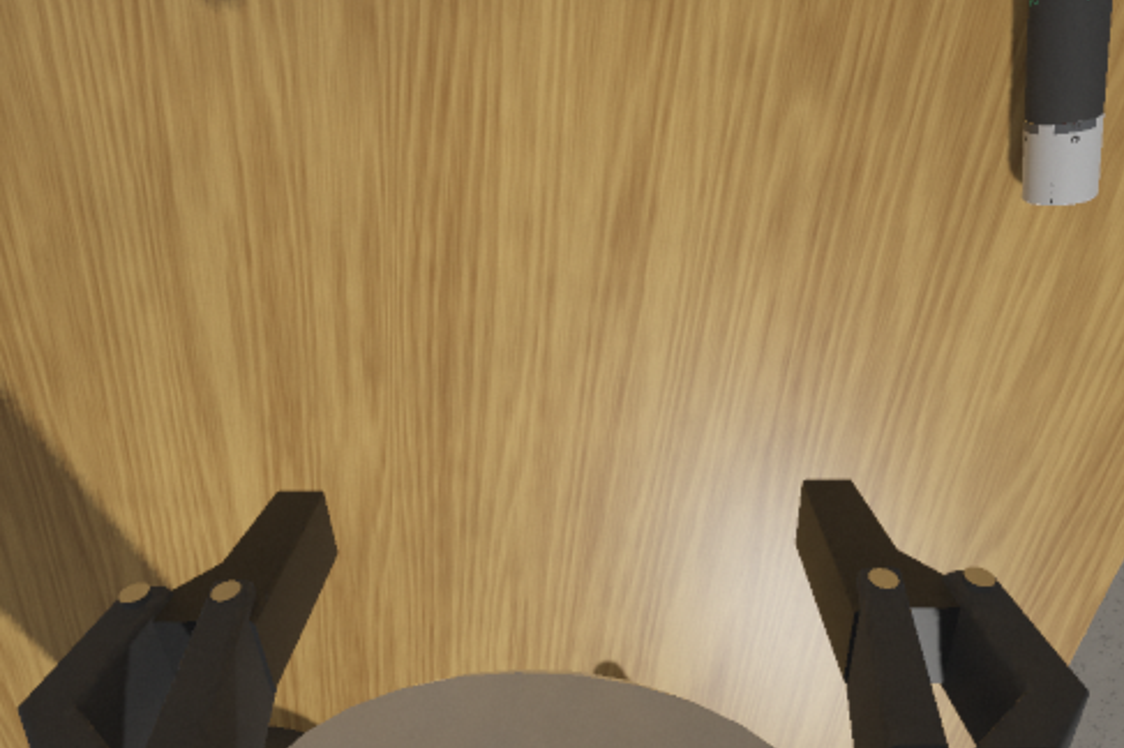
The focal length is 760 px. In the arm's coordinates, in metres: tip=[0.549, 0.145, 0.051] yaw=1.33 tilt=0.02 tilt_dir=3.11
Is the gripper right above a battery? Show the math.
Battery: at (1067, 65)
Spot straight below the gripper: (577, 327)
Error right in the image ~ 0.128 m
Error up in the image ~ 0.076 m
Image right, in the arm's axes = (cos(yaw), sin(yaw)) = (cos(1.33), sin(1.33)) = (0.238, 0.971)
Image up, in the arm's axes = (-sin(yaw), cos(yaw)) = (-0.971, 0.238)
Move = error right * image right + error up * image up = 0.128 * (0.238, 0.971) + 0.076 * (-0.971, 0.238) = (-0.043, 0.142) m
New position = tip + move = (0.549, 0.145) + (-0.043, 0.142) = (0.506, 0.287) m
Length of the move = sqrt((-0.043)**2 + 0.142**2) = 0.148 m
Lined up (within 0.02 m)? 0.148 >= 0.02, so no
